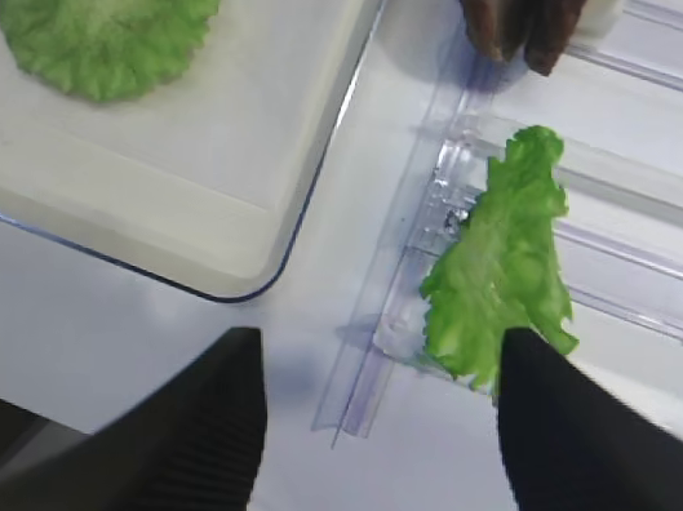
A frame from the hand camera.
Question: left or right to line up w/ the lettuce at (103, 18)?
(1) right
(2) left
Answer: (2) left

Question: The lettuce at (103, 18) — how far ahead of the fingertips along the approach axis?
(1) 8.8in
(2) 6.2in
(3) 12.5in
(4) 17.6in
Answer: (1) 8.8in

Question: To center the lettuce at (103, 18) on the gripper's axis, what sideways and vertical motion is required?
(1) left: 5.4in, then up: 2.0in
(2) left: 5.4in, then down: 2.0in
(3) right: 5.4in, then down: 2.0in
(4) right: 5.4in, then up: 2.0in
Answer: (1) left: 5.4in, then up: 2.0in

